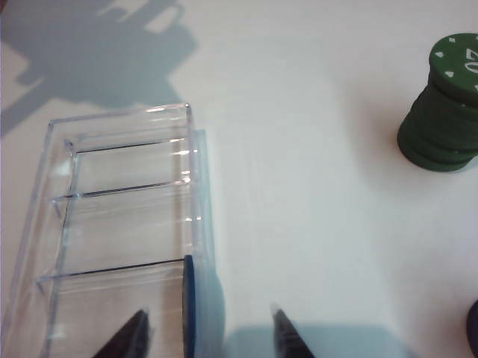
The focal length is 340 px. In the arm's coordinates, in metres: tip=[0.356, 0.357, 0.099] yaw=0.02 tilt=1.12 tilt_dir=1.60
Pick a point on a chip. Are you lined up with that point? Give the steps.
Chip: pixel (190, 314)
Spot straight below the gripper: (224, 337)
Offset right in the picture ≈ -0.011 m
Offset up in the picture ≈ 0.006 m
Picture right, in the arm's axes = (cos(yaw), sin(yaw)) = (cos(0.02), sin(0.02)) = (1.000, 0.020)
Picture up, in the arm's axes = (-sin(yaw), cos(yaw)) = (-0.020, 1.000)
Move = offset right · picture right + offset up · picture up = -0.011 · (1.000, 0.020) + 0.006 · (-0.020, 1.000) = (-0.011, 0.006) m
Target = tip + move = (0.356, 0.357) + (-0.011, 0.006) = (0.345, 0.363) m
Length of the move = √((-0.011)² + 0.006²) = 0.013 m
Lined up (within 0.02 m)? 0.013 < 0.02, so yes
